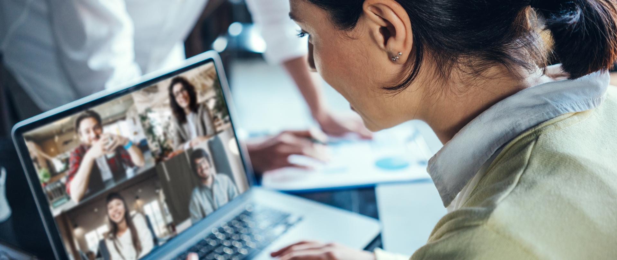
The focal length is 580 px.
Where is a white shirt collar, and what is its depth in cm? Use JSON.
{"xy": [509, 127], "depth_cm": 54.3}
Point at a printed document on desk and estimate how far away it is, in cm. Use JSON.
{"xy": [359, 163], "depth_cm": 91.9}
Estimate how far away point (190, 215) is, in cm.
72.6
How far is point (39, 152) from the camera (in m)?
0.617
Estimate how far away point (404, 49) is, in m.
0.574
